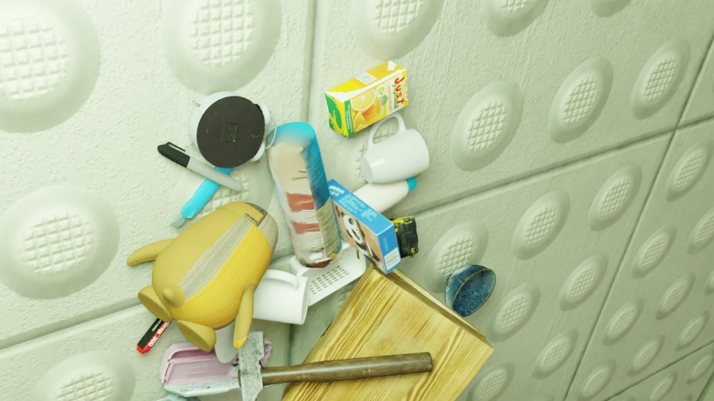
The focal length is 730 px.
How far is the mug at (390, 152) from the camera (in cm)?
112.9
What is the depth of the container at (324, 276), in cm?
120.3
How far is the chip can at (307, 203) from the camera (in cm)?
107.9
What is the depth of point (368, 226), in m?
1.097
